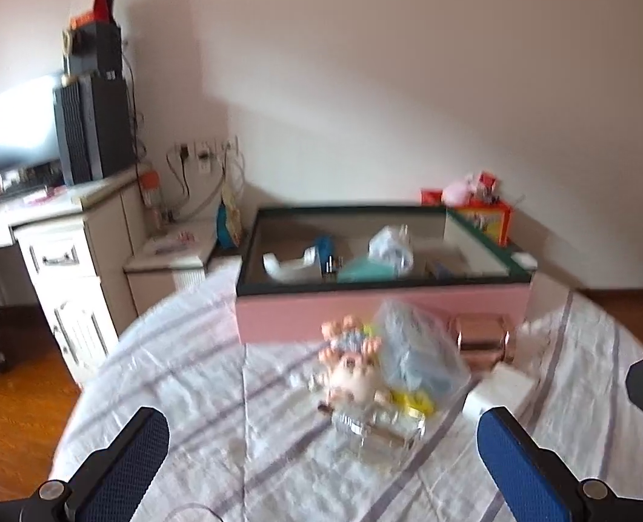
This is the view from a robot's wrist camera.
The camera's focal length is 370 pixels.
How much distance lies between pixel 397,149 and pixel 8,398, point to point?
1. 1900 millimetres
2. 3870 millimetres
1
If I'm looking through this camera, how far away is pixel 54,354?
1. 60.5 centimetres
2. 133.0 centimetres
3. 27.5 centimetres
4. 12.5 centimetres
2
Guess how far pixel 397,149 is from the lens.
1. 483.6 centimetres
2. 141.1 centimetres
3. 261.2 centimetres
2
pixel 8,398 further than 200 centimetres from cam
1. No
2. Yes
1
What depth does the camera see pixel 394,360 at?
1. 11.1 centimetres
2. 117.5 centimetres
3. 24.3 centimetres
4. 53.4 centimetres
3
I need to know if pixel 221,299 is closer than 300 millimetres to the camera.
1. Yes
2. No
2
